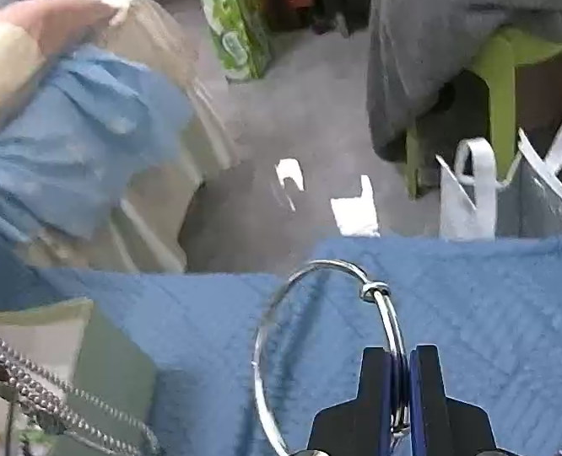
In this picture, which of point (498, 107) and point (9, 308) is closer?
point (9, 308)

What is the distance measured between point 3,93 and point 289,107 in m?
0.94

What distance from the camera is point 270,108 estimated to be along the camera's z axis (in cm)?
145.7

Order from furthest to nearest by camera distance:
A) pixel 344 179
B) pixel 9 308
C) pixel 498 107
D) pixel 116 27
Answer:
pixel 344 179
pixel 116 27
pixel 498 107
pixel 9 308

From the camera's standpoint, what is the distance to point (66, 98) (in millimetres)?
699

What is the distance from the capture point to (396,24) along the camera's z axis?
29.43 inches

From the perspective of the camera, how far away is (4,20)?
0.63 m

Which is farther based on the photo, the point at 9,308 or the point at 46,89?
the point at 46,89

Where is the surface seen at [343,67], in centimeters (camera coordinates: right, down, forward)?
(17.7, -48.4, 150.0)

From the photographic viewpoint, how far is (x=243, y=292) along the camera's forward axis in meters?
0.48

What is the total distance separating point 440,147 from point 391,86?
18.0 centimetres

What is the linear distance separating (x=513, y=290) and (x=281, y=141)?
3.264ft

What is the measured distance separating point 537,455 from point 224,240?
90.8 cm

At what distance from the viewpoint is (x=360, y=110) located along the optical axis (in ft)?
4.36

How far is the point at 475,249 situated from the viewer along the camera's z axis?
1.450ft

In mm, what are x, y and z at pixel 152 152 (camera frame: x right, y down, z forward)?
(-213, -121, 824)

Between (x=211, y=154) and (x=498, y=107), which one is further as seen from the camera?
(x=211, y=154)

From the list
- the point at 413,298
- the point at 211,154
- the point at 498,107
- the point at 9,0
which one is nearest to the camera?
the point at 413,298

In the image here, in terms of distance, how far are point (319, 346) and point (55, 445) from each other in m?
0.23

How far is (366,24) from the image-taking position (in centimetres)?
162.3

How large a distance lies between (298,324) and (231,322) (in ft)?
0.23

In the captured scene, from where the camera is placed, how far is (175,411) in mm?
419

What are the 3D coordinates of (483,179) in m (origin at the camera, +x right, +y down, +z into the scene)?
(0.215, -0.052, 0.522)
